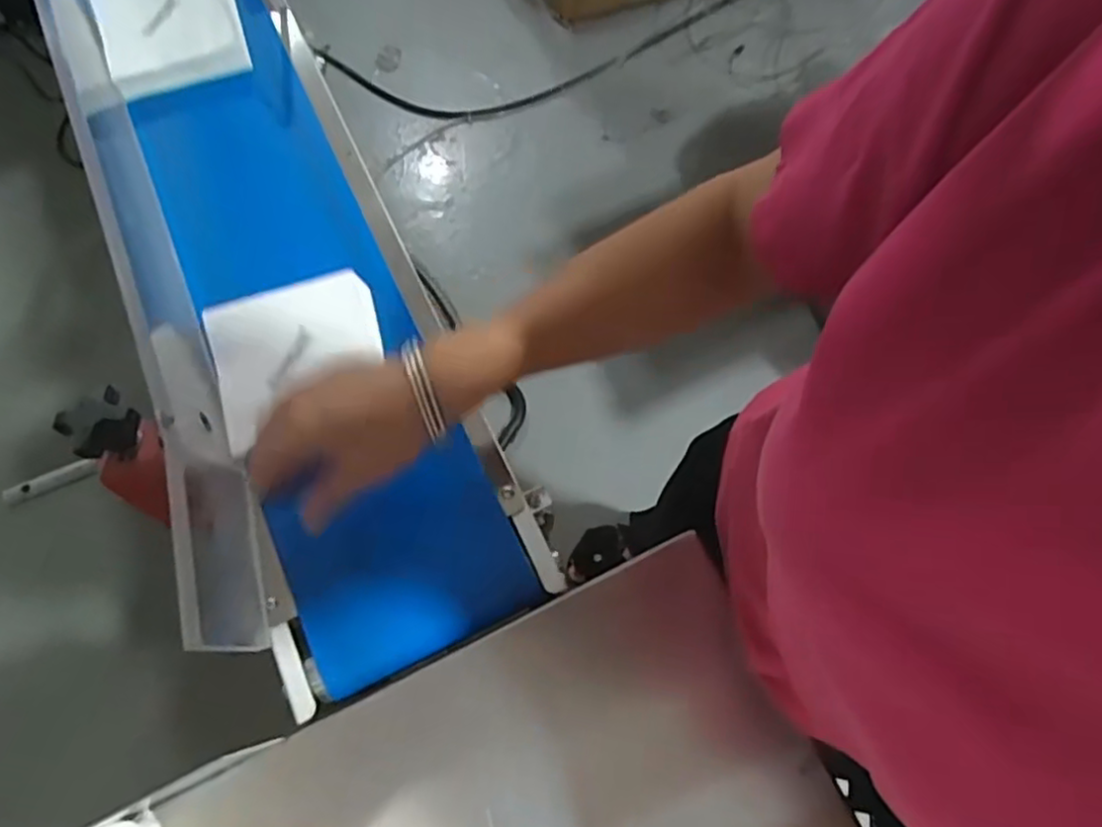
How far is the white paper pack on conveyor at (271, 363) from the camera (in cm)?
50.4
